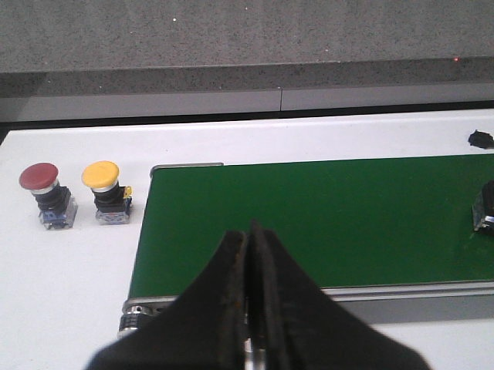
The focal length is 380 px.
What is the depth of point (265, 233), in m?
0.108
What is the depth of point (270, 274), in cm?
8.4
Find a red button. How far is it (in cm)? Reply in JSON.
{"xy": [38, 176], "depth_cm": 39.9}
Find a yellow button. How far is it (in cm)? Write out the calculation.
Position in the image: (100, 175)
Edge pixels: (82, 174), (118, 174)
Size in pixels = 118 - 82 = 36 px
Physical size ≈ 3.6 cm
Distance from the camera = focal length × physical size / size in pixels = 380 × 3.6 / 36 = 38.0 cm
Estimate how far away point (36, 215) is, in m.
0.458
